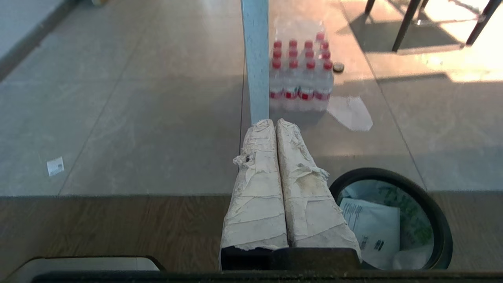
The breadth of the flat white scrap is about 16.8cm.
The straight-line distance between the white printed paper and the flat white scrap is 60.2cm.
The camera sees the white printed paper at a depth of 55.6cm.
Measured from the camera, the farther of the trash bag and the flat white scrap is the flat white scrap.
